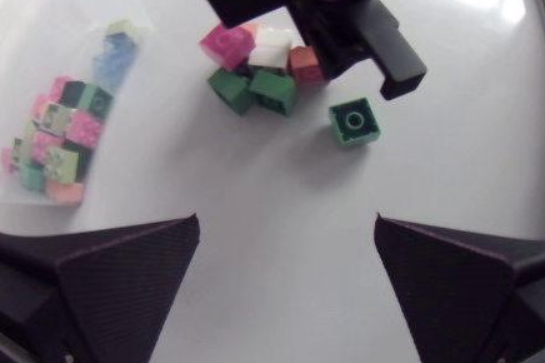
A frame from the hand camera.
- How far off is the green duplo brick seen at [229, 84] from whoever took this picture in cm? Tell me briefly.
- Close to 21.8 cm.
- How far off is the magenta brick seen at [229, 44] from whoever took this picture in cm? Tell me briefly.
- Close to 20.5 cm.
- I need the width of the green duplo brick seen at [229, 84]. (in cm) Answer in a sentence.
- I'd put it at 2.5 cm.
